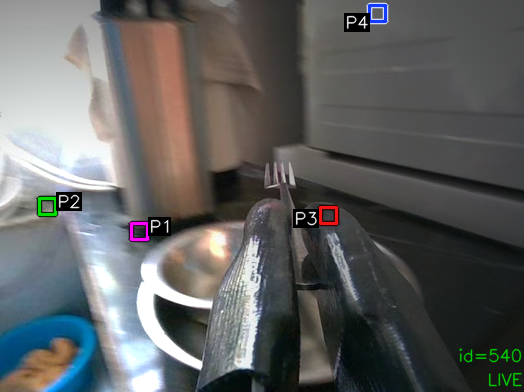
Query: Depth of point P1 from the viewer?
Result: Approx. 37.7 cm
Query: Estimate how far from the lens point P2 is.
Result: Approx. 47.4 cm
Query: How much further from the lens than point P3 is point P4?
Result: Approx. 33.4 cm
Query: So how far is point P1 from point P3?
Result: Approx. 33.5 cm
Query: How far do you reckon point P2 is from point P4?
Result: Approx. 53.0 cm
